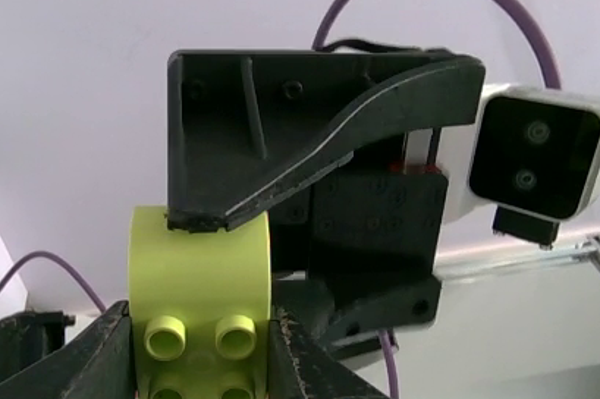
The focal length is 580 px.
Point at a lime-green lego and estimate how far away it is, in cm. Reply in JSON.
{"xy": [200, 285], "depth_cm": 13.0}
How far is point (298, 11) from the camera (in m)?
0.64
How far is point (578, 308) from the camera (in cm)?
110.6
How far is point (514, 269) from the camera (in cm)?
95.0
